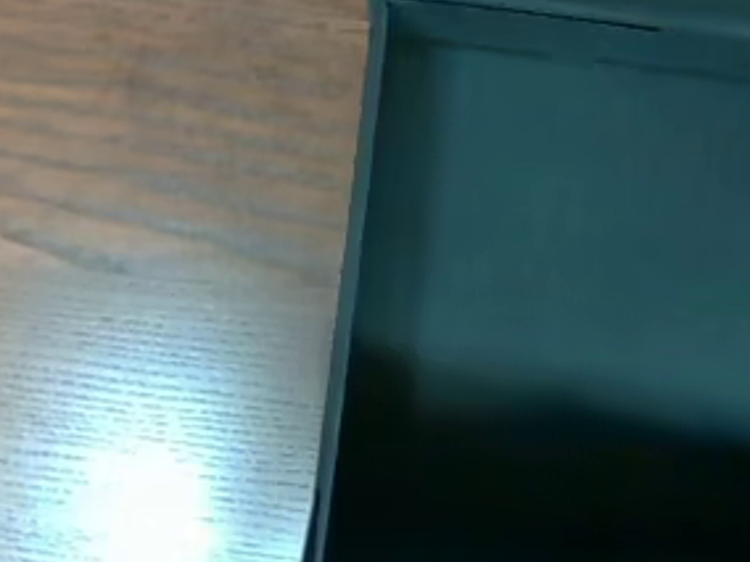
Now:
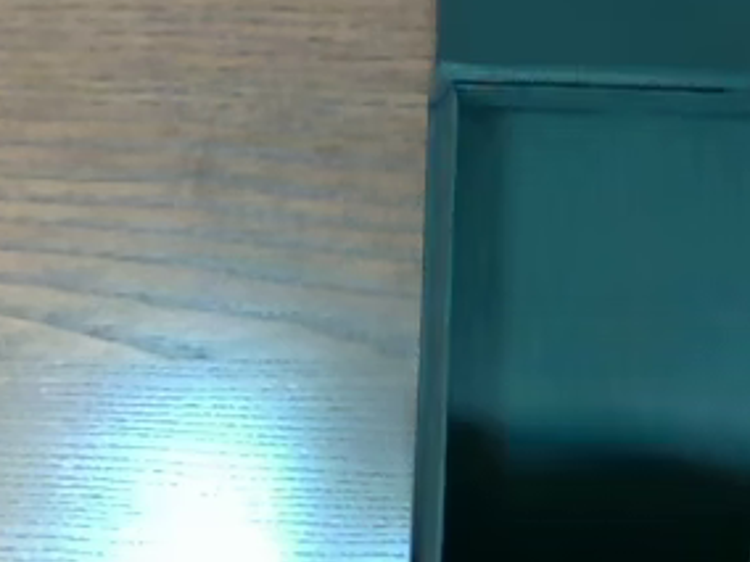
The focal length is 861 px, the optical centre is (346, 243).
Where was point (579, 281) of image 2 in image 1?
[506, 225]
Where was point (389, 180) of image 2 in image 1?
[323, 106]
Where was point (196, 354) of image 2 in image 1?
[115, 268]
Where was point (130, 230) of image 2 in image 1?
[57, 135]
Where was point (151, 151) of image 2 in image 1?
[85, 56]
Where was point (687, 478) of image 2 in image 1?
[595, 431]
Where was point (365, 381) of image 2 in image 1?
[284, 308]
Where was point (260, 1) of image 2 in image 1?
out of view
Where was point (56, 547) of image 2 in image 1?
out of view
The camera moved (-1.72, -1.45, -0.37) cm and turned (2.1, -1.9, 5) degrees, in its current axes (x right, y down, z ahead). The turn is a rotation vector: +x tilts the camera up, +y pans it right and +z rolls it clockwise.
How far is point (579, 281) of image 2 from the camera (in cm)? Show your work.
Match in image 1: (506, 225)
Lens distortion: small
With the camera's turn undone = (506, 225) rotated by (-2.1, 1.9, -5) degrees = (535, 241)
Parallax in x = 535 - 579 = -44 px
Pixels from centre = 535 - 346 = 189 px
Depth = (focal length · move right - pixels from centre · move ahead) / parallax = (861 · (-1.72) - 189 · (-0.37)) / (-44) = (-1480.92 - (-69.93)) / (-44) = -1410.99 / (-44) = 32.1 cm
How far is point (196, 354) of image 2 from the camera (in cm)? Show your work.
Match in image 1: (115, 268)
Lens distortion: small
With the camera's turn undone = (115, 268) rotated by (-2.1, 1.9, -5) degrees = (149, 318)
Parallax in x = 149 - 196 = -47 px
Pixels from centre = 149 - 346 = -197 px
Depth = (focal length · move right - pixels from centre · move ahead) / parallax = (861 · (-1.72) - (-197) · (-0.37)) / (-47) = (-1480.92 - 72.89) / (-47) = -1553.81 / (-47) = 33.1 cm
